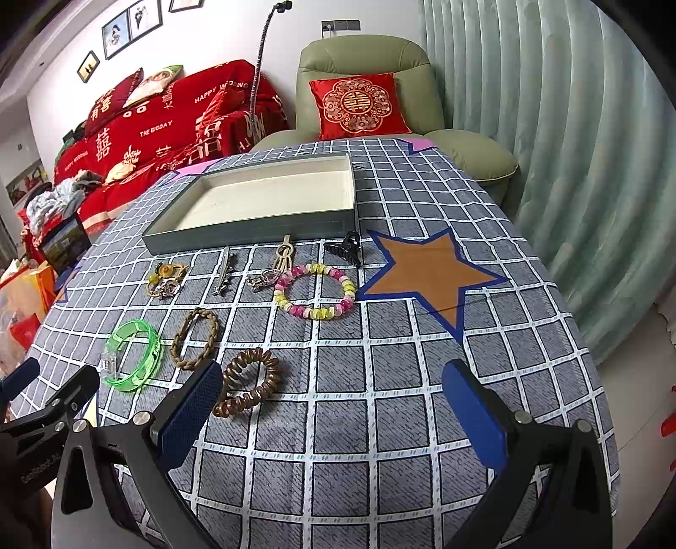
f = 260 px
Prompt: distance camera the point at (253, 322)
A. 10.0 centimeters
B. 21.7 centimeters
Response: B.

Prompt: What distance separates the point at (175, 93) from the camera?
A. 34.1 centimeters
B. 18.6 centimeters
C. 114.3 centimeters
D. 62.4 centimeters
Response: C.

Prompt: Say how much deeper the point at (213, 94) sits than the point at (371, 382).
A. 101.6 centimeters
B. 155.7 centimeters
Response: A.

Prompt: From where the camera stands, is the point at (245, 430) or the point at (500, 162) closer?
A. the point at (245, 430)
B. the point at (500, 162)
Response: A.

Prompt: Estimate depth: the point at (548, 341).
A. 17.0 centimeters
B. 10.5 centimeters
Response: A.

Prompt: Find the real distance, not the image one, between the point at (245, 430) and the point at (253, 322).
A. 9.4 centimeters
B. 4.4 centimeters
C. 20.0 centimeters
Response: A.

